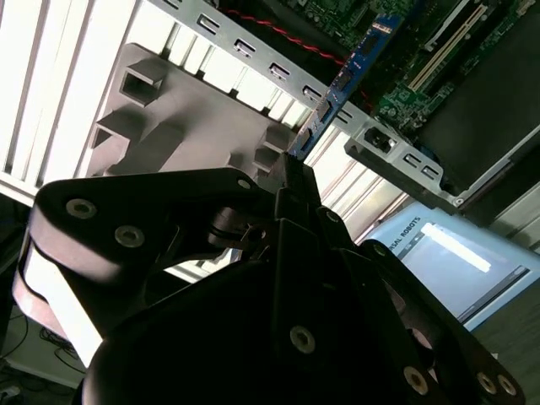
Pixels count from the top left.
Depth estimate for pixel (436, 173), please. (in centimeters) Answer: 20.8 cm
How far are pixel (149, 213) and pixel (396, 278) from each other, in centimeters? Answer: 7.9 cm
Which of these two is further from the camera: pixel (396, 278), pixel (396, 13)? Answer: pixel (396, 13)
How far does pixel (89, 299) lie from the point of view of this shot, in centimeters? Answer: 6.8 cm
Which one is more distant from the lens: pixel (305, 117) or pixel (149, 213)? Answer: pixel (305, 117)
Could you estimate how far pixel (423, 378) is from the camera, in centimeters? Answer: 6.8 cm
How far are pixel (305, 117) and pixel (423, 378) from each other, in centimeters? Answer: 32.7 cm
